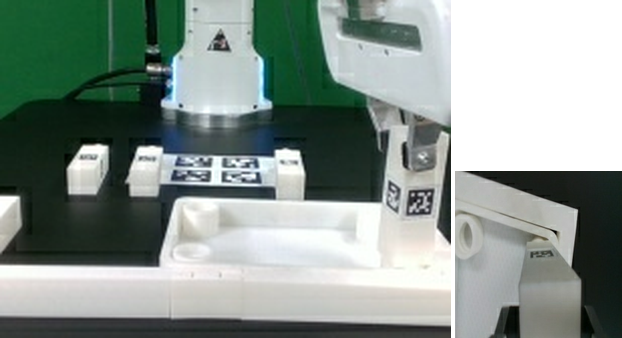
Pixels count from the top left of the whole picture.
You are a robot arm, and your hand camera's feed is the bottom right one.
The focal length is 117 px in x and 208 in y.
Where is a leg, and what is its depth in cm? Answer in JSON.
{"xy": [548, 286], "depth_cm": 6.5}
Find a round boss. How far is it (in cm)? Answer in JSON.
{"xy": [464, 234], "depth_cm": 17.2}
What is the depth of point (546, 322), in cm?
6.6
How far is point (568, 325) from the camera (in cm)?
6.8
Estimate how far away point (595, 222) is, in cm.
18.9
